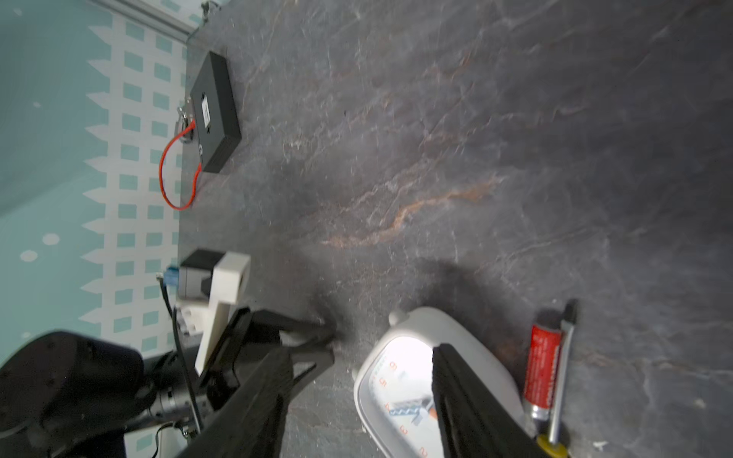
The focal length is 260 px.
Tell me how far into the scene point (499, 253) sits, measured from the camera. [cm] approx. 16.9 centimetres
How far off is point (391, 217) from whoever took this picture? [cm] approx. 22.2 centimetres
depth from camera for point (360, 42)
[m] approx. 0.247 metres
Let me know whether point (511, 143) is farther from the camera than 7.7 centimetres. yes
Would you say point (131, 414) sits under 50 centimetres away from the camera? yes
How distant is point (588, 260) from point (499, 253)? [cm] approx. 4.4 centimetres
